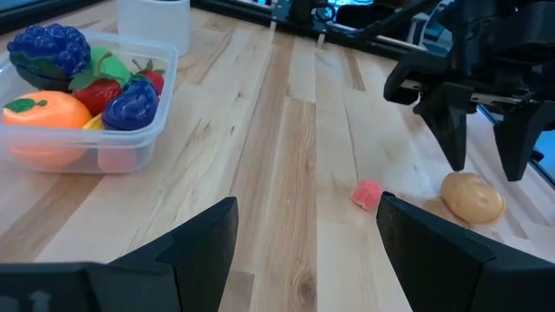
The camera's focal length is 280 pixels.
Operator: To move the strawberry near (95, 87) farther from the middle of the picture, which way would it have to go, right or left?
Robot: Left
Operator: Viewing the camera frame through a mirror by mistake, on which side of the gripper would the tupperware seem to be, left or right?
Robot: Right
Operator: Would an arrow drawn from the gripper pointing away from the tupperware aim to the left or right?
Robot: Right
